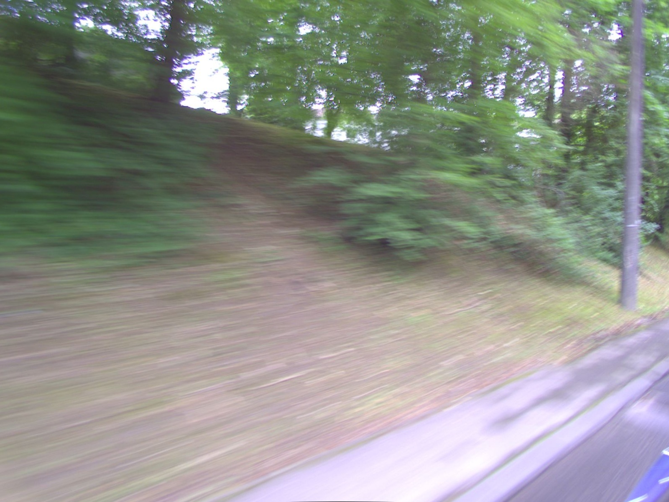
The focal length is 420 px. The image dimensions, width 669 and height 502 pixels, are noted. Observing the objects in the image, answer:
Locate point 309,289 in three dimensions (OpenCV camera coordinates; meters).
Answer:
(-0.31, 0.45, 5.10)

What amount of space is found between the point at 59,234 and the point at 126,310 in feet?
3.03

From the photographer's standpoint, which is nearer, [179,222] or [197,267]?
[197,267]

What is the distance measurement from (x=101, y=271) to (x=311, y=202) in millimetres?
3897

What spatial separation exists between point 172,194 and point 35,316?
77.0 inches

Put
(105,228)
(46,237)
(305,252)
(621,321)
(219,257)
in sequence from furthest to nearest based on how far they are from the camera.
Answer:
(621,321)
(305,252)
(219,257)
(105,228)
(46,237)

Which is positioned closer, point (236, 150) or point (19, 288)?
point (19, 288)

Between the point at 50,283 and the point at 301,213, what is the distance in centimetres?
379

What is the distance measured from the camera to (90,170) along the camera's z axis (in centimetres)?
448

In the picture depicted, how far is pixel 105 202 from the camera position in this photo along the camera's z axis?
15.5 ft

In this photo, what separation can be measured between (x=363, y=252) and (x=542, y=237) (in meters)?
5.01

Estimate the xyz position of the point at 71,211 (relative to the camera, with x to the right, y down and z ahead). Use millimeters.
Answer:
(-2630, -383, 4201)

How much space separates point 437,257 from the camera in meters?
7.52

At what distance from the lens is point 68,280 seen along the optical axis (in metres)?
3.77

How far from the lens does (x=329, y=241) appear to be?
20.1ft

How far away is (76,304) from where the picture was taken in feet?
11.9

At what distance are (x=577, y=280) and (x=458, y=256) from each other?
3.83m

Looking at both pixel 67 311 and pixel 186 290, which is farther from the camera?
pixel 186 290

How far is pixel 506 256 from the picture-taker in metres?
9.15

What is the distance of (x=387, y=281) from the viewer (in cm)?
607

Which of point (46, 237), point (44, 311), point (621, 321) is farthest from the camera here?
point (621, 321)

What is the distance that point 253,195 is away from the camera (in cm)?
669

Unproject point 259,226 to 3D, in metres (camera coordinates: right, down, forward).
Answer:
(-1.06, -0.34, 5.93)
